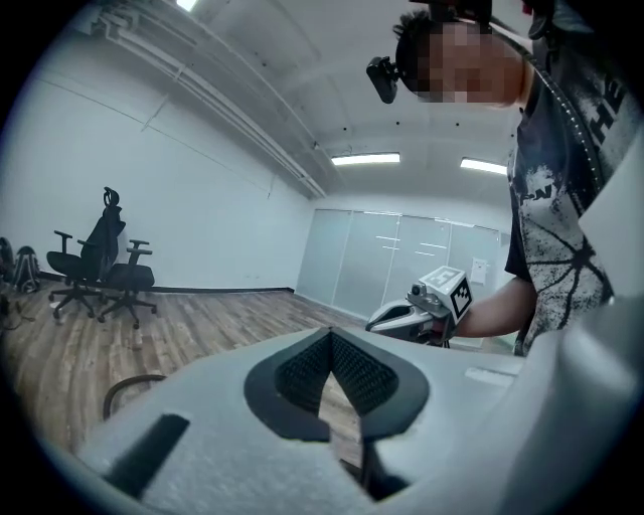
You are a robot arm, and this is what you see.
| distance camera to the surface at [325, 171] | 3.6 m. |
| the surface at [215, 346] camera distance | 1.1 m. |
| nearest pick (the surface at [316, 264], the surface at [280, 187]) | The surface at [280, 187]. |
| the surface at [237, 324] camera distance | 1.6 m. |
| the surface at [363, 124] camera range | 2.3 m. |
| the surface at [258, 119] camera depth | 2.0 m. |
